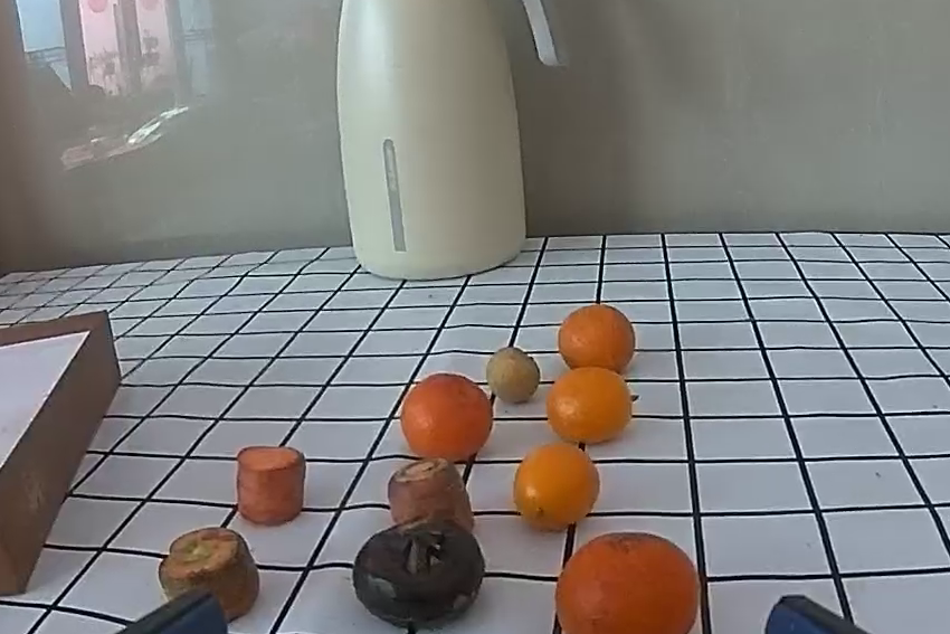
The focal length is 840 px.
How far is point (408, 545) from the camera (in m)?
0.263
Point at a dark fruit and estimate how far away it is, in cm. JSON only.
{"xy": [416, 575], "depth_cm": 25.7}
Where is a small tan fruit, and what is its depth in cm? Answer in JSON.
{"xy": [515, 378], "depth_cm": 40.0}
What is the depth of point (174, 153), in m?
0.729
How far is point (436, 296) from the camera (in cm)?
57.2
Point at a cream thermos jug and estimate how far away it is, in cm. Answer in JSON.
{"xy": [428, 116], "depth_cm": 54.9}
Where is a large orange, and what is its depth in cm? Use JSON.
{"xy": [627, 590], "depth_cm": 23.1}
